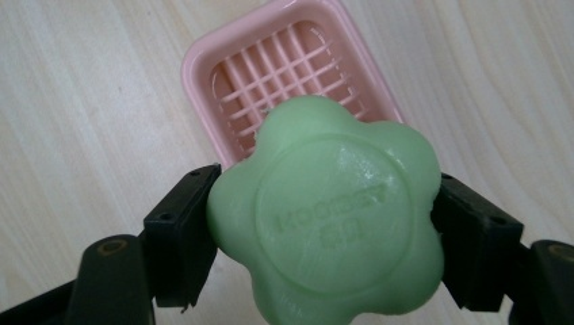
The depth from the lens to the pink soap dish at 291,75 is 14.6 cm.
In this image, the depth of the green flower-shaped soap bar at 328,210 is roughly 6.7 cm.
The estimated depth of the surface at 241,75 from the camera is 14.7 cm.
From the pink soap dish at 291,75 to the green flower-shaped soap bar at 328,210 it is 9.7 cm.
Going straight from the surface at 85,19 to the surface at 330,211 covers 17.9 cm.
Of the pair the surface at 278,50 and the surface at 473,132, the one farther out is the surface at 473,132.
